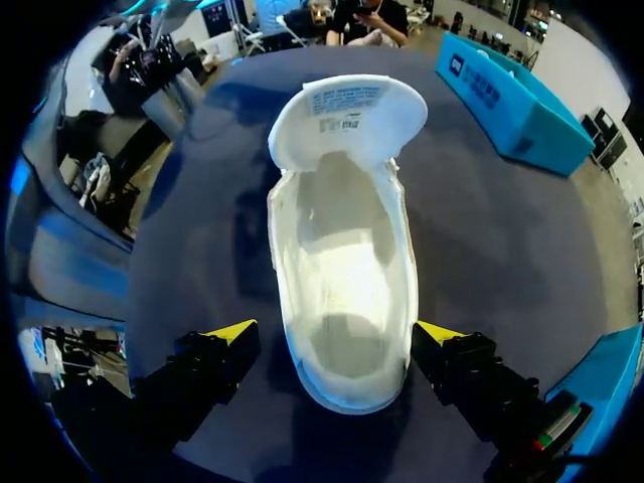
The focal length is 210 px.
What's the camera depth reading for the surface at (169, 174)? (Unit: centimeters) Tell me briefly.
Answer: About 28.1 centimeters from the camera.
What's the camera depth reading for the surface at (428, 154)? (Unit: centimeters) Tell me briefly.
Answer: About 26.6 centimeters from the camera.
What's the camera depth reading for the surface at (244, 234)? (Unit: centimeters) Tell me briefly.
Answer: About 23.0 centimeters from the camera.
What's the camera depth reading for the surface at (509, 320)? (Unit: centimeters) Tell me briefly.
Answer: About 18.0 centimeters from the camera.
What's the camera depth reading for the surface at (382, 113)? (Unit: centimeters) Tell me briefly.
Answer: About 8.9 centimeters from the camera.
What's the camera depth reading for the surface at (177, 282)? (Unit: centimeters) Tell me briefly.
Answer: About 21.2 centimeters from the camera.
